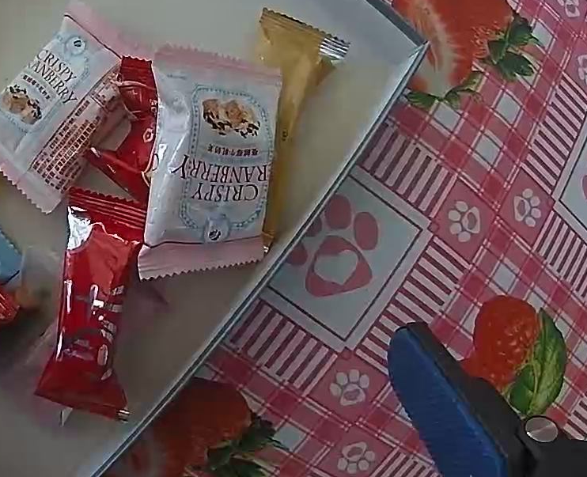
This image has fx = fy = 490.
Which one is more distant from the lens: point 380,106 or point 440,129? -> point 440,129
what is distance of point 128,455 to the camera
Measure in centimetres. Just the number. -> 20.6
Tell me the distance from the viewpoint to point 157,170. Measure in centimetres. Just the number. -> 15.5
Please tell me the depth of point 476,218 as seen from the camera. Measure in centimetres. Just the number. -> 22.1
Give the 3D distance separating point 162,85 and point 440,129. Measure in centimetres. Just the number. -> 13.1
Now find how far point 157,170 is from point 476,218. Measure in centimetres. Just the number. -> 14.9
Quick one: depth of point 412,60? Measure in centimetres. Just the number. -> 18.3
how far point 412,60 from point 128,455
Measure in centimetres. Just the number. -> 21.4
